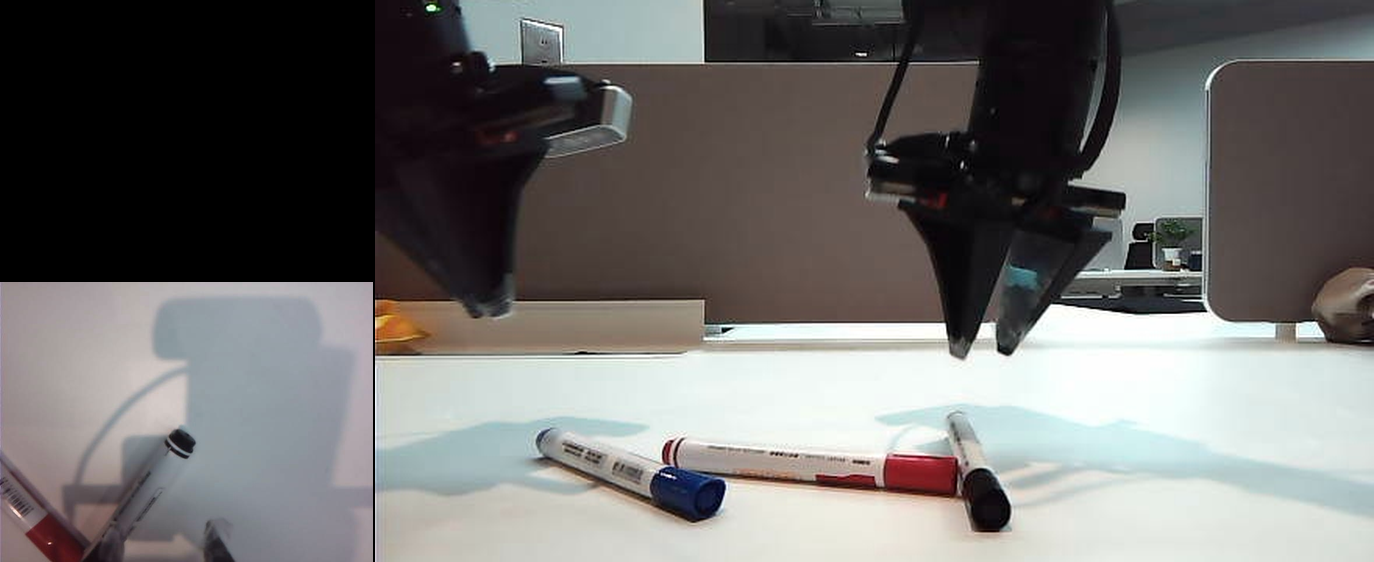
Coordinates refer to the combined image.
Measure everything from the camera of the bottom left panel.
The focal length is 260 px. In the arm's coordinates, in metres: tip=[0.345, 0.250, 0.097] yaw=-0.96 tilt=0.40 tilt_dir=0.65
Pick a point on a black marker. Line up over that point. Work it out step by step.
Black marker: at (151, 495)
Where the gripper would land: (177, 473)
Gap right in the image ≈ -0.013 m
Gap up in the image ≈ -0.009 m
Image right, in the arm's axes = (cos(yaw), sin(yaw)) = (cos(-0.96), sin(-0.96)) = (0.574, -0.819)
Image up, in the arm's axes = (-sin(yaw), cos(yaw)) = (0.819, 0.574)
Move = gap right × image right + gap up × image up = -0.013 × (0.574, -0.819) + (-0.009) × (0.819, 0.574) = (-0.015, 0.005) m
Goal = tip + move = (0.345, 0.250) + (-0.015, 0.005) = (0.330, 0.255) m
Distance to move = √((-0.015)² + 0.005²) = 0.016 m
Lined up already (within 0.02 m)? 0.016 < 0.02, so yes
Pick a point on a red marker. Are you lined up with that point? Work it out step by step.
Red marker: at (29, 515)
Where the gripper would land: (177, 473)
Gap right in the image ≈ -0.081 m
Gap up in the image ≈ -0.024 m
Image right, in the arm's axes = (cos(yaw), sin(yaw)) = (cos(-0.96), sin(-0.96)) = (0.574, -0.819)
Image up, in the arm's axes = (-sin(yaw), cos(yaw)) = (0.819, 0.574)
Move = gap right × image right + gap up × image up = -0.081 × (0.574, -0.819) + (-0.024) × (0.819, 0.574) = (-0.066, 0.053) m
Goal = tip + move = (0.345, 0.250) + (-0.066, 0.053) = (0.279, 0.303) m
Distance to move = √((-0.066)² + 0.053²) = 0.085 m
Lined up (within 0.02 m)? 0.085 ≥ 0.02, so no
